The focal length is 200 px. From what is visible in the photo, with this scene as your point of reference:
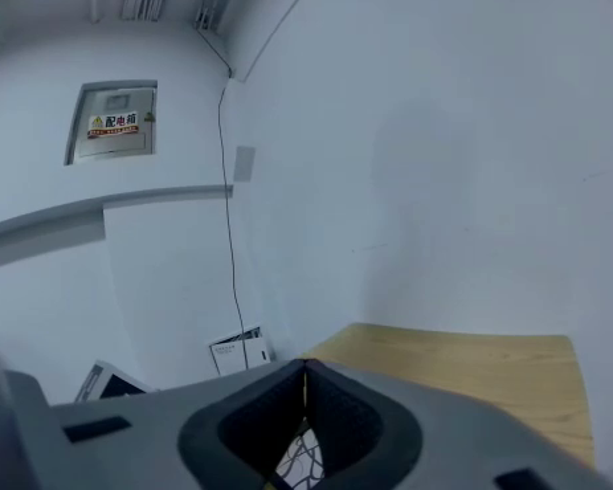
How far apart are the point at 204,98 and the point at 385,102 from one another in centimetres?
110.2

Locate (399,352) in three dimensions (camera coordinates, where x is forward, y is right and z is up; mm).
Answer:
(392, 213, -242)

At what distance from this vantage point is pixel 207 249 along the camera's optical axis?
93.6 cm

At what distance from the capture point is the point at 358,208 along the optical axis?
579mm

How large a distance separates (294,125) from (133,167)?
30.28 inches

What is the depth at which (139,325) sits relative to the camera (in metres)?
0.692

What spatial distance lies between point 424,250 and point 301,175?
51.4 cm

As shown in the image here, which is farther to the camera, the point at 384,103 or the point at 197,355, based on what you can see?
the point at 197,355

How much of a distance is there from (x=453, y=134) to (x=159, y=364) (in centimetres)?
131.4

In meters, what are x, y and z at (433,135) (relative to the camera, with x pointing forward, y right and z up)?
(0.386, 0.287, 0.253)

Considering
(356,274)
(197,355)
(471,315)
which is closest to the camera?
(471,315)

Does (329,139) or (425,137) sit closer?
(425,137)

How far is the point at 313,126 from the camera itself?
2.175 feet

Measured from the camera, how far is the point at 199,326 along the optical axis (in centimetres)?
84.3

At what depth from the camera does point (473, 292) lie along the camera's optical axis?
36.1 centimetres

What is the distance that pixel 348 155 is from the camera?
0.575 metres

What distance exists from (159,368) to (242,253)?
27.89 inches

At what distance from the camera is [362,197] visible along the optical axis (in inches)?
22.23

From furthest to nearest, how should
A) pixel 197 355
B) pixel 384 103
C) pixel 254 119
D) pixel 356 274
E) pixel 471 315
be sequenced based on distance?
1. pixel 254 119
2. pixel 197 355
3. pixel 356 274
4. pixel 384 103
5. pixel 471 315

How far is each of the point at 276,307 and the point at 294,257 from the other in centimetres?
35.4

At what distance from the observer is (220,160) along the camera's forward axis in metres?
0.995

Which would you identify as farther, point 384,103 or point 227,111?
point 227,111

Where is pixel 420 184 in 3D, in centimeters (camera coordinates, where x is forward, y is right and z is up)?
(43.3, 26.9, 14.6)
